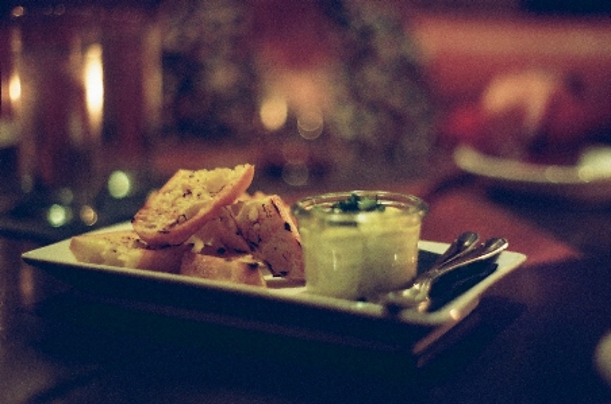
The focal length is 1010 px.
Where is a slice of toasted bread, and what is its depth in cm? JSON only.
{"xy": [189, 203], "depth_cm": 66.2}
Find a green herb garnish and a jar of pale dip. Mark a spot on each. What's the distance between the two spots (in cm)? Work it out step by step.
Green herb garnish: pixel (358, 204), depth: about 61.1 cm
Jar of pale dip: pixel (358, 241), depth: about 59.0 cm
Difference across the image: about 2.1 cm
Depth difference = 61.1 - 59.0 = 2.1 cm
Straight-line distance = sqrt(difference across the image^2 + depth difference^2) = sqrt(2.1^2 + 2.1^2) = 3.0 cm
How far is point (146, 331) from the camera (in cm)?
59.2
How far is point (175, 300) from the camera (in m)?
0.594
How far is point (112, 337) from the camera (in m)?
0.586
